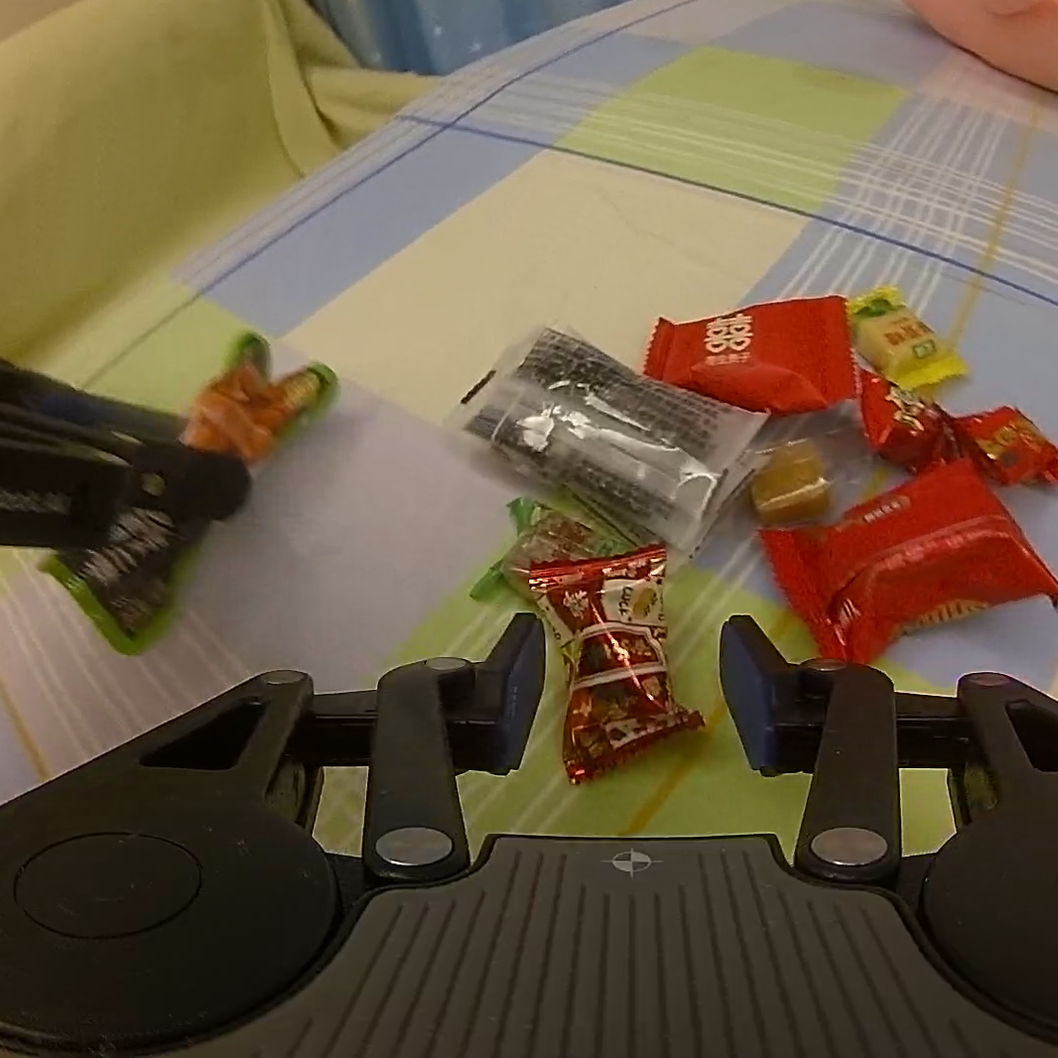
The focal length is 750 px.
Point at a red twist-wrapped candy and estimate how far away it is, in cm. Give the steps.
Location: (601, 607)
Opposite edges: (597, 559), (635, 753)
Apparent size = √((635 − 597)² + (753 − 559)²) = 198 px
Physical size ≈ 4.6 cm
Distance = focal length × physical size / apparent size = 750 × 4.6 / 198 = 17.4 cm
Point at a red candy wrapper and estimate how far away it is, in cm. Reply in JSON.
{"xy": [932, 549], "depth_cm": 15.6}
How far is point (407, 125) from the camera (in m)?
0.41
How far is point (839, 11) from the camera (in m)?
0.51
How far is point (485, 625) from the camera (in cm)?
18.9
